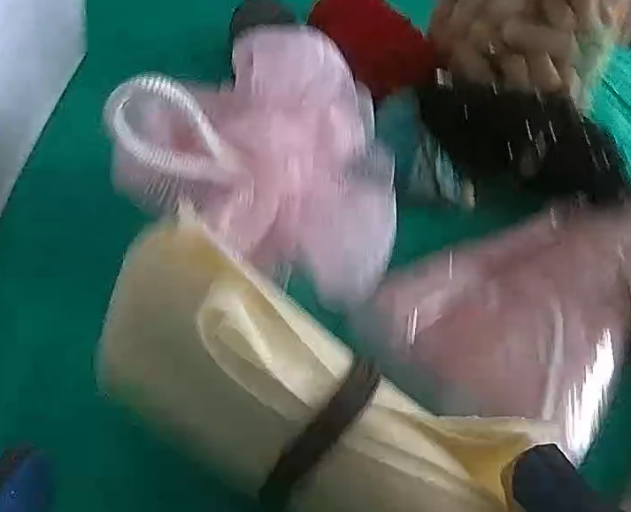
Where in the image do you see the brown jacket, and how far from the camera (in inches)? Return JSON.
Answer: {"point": null, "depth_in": null}
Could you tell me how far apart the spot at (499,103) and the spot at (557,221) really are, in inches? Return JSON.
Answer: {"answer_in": 2.4}
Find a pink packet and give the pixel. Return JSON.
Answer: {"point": [503, 322]}
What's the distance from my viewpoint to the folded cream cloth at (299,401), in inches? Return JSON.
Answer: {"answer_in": 4.1}
